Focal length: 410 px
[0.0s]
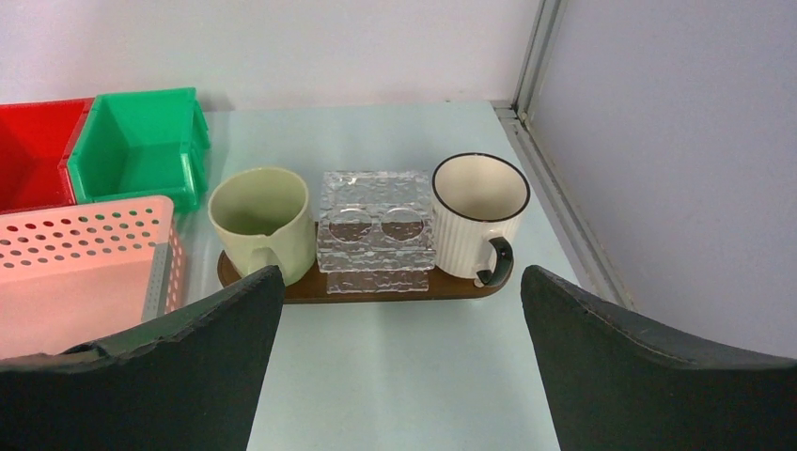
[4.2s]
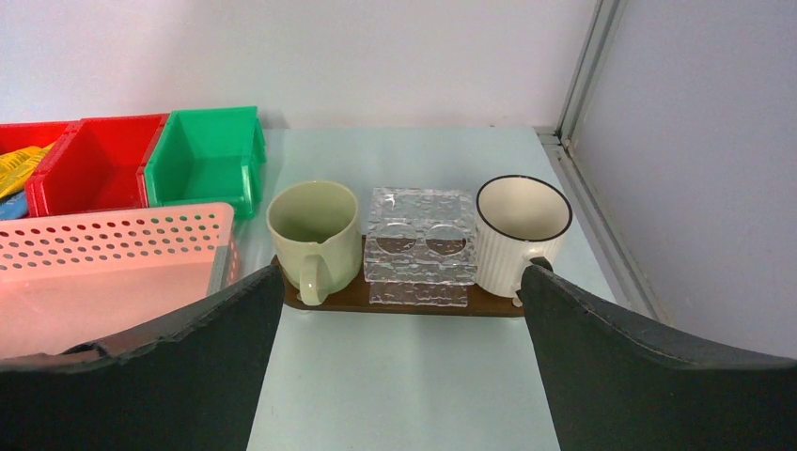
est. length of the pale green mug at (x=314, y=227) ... 4.5 in.
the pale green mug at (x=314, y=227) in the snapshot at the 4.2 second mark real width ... 3.2 in.
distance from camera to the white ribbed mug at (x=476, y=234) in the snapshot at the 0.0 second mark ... 13.5 in.
